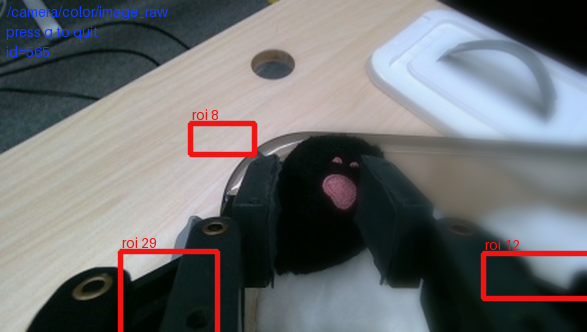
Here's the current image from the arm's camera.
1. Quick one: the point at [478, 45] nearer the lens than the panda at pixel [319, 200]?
no
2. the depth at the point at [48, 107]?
about 110.2 centimetres
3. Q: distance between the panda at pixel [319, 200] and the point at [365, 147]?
about 2.8 centimetres
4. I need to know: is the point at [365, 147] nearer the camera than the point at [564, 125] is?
yes
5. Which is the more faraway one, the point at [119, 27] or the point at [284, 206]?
the point at [119, 27]
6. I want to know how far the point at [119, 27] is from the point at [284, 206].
about 158.9 centimetres
